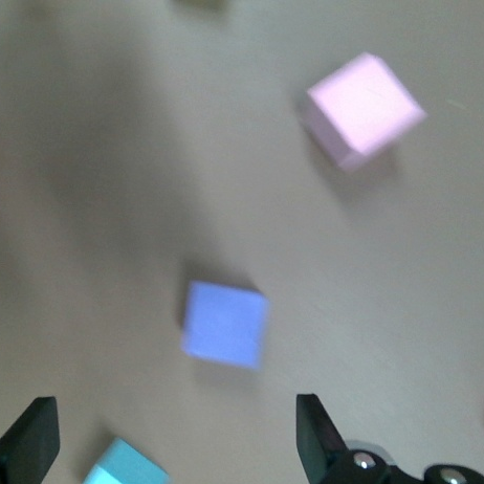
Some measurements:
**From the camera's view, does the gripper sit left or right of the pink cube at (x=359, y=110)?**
left

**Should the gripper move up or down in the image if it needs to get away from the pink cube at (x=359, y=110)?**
down

